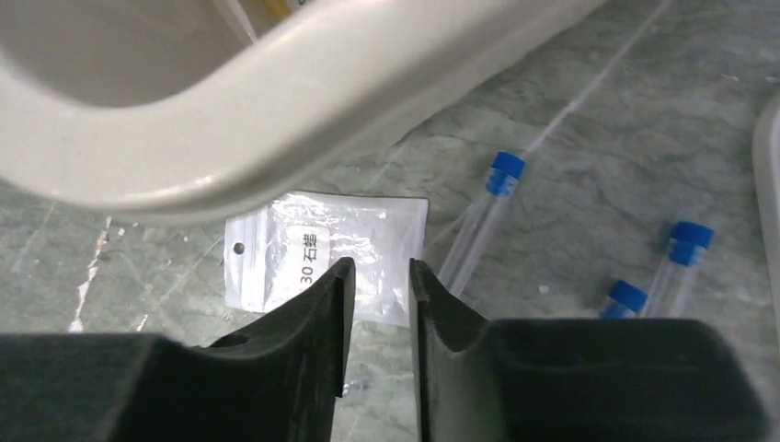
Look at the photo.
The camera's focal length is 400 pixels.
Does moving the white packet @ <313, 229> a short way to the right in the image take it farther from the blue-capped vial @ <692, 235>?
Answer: no
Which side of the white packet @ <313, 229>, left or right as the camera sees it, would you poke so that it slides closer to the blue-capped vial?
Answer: left
